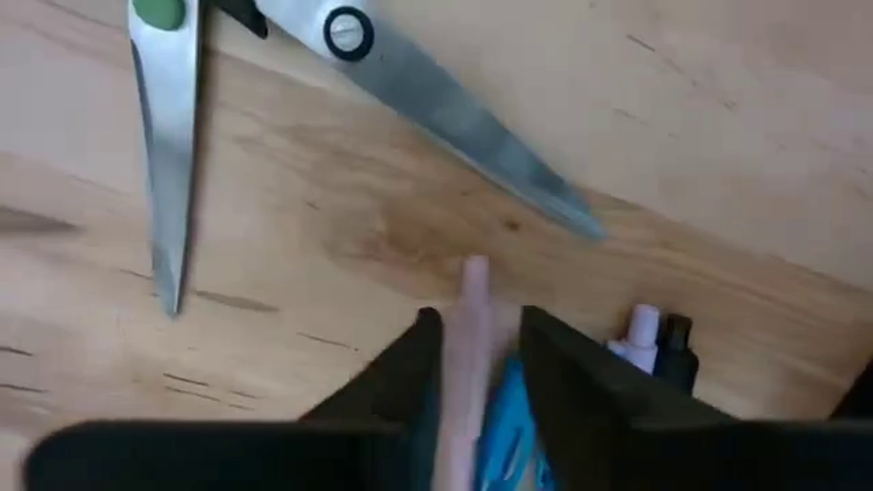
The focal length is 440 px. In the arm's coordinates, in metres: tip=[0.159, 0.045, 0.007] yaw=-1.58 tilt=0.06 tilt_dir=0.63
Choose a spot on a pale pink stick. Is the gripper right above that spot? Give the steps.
Pale pink stick: pixel (474, 292)
Going straight down, the gripper lands at: (480, 299)
Gap right in the picture ~ -0.002 m
Gap up in the picture ~ 0.002 m
Picture right, in the arm's axes = (cos(yaw), sin(yaw)) = (cos(-1.58), sin(-1.58)) = (-0.009, -1.000)
Picture up, in the arm's axes = (-sin(yaw), cos(yaw)) = (1.000, -0.009)
Move = gap right * picture right + gap up * picture up = -0.002 * (-0.009, -1.000) + 0.002 * (1.000, -0.009) = (0.002, 0.002) m
Target = tip + move = (0.159, 0.045) + (0.002, 0.002) = (0.161, 0.047) m
Distance to move = sqrt(0.002**2 + 0.002**2) = 0.003 m
Lined up (within 0.02 m)? 0.003 < 0.02, so yes
